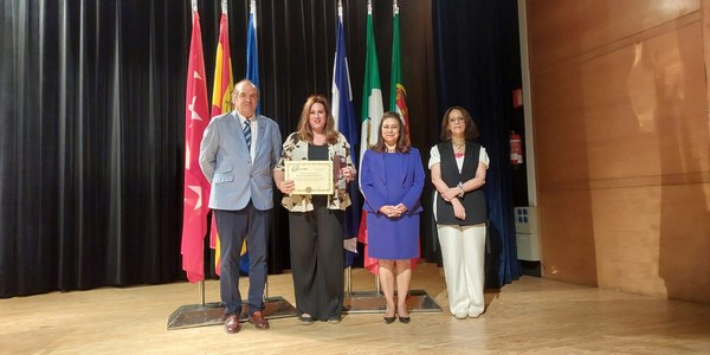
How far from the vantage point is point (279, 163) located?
276cm

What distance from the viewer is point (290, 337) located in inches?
96.0

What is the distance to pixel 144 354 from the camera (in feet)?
7.28

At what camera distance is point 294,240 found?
276 cm

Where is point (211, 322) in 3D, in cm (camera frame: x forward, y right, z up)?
(278, -89, -90)

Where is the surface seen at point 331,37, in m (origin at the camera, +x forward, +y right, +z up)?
(5.12, -0.26, 1.60)

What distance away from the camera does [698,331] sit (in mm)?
2336

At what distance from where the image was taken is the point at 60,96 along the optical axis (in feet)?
13.7

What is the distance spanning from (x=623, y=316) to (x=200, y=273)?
2725 mm

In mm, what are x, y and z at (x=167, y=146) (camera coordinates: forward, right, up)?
(4496, -1882, 315)

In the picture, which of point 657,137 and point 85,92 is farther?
point 85,92

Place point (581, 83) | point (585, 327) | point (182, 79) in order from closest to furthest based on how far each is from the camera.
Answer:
point (585, 327) < point (581, 83) < point (182, 79)

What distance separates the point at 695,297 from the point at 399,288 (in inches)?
79.0

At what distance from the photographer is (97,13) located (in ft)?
14.2

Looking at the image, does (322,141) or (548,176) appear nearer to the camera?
(322,141)

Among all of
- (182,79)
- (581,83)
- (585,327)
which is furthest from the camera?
(182,79)

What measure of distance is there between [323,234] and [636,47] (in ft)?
8.94

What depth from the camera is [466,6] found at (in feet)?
13.9

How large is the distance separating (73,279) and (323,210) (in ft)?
9.56

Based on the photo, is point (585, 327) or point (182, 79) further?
point (182, 79)

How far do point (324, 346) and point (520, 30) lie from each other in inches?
145

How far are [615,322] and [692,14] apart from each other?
2.12 metres

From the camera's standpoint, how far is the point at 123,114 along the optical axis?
4.35 m
